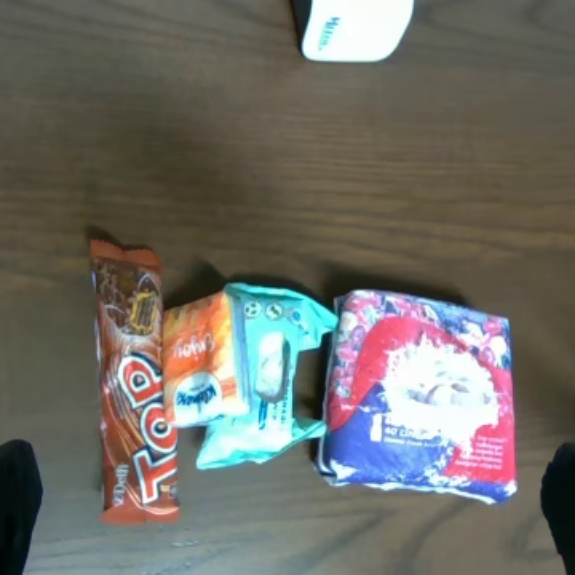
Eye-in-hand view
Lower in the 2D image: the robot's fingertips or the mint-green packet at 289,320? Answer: the robot's fingertips
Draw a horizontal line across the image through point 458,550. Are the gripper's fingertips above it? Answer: yes
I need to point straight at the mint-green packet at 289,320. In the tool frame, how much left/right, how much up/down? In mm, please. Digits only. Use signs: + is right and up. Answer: [1, -99]
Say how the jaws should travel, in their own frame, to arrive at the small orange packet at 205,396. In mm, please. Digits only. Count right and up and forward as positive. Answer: [-49, -119, 174]
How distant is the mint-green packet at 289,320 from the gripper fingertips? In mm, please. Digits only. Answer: 251
